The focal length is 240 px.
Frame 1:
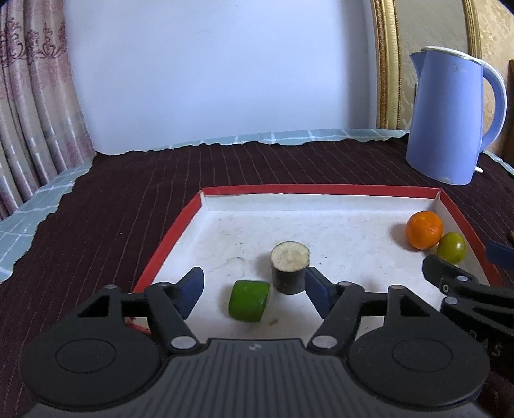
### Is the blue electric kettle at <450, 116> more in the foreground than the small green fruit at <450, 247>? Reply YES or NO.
NO

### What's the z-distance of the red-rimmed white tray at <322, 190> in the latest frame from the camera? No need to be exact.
The depth is 27 cm.

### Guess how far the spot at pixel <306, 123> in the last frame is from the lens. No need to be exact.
Estimated at 79 cm.

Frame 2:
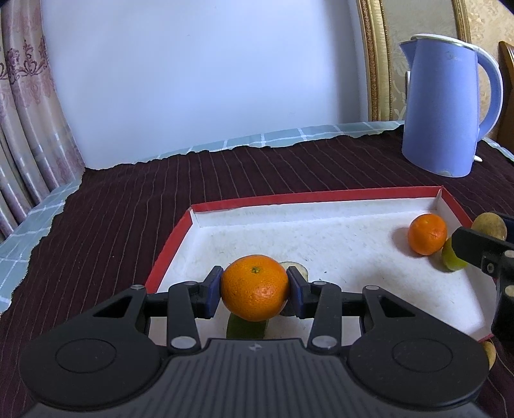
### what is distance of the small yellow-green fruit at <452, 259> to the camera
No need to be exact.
It's roughly 17 cm from the lens.

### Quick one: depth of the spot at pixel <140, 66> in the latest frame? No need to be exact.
The spot at pixel <140, 66> in the latest frame sits about 67 cm away.

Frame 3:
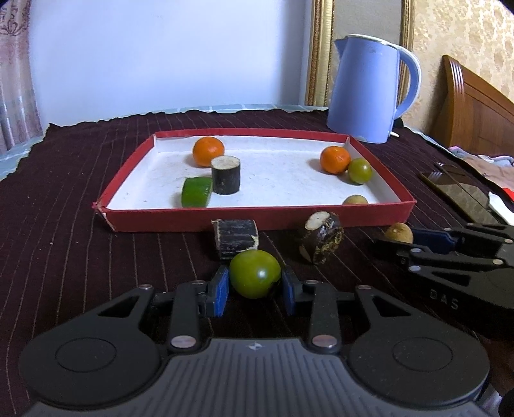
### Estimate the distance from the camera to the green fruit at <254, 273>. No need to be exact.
That's 14 cm.

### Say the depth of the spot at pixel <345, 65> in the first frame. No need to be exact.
I'd estimate 64 cm.

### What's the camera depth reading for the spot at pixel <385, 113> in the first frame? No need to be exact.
Roughly 60 cm from the viewpoint.

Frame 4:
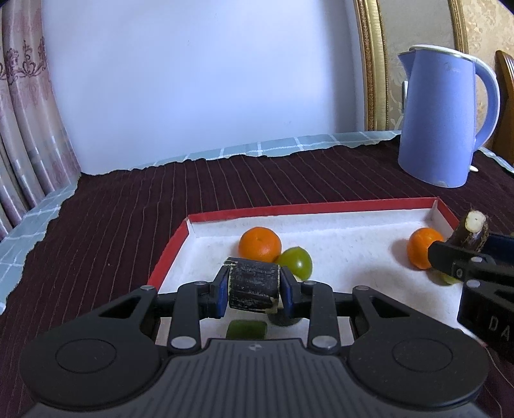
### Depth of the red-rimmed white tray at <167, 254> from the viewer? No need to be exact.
Maybe 24 cm.

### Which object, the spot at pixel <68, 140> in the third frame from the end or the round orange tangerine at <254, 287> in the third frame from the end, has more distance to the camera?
The spot at pixel <68, 140> in the third frame from the end is the more distant one.

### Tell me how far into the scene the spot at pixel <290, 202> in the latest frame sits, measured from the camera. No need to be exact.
Estimated at 34 cm.

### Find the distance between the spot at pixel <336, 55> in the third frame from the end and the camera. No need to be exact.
The camera is 61 cm from the spot at pixel <336, 55> in the third frame from the end.

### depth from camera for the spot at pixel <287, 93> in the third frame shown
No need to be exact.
Depth: 84 cm.

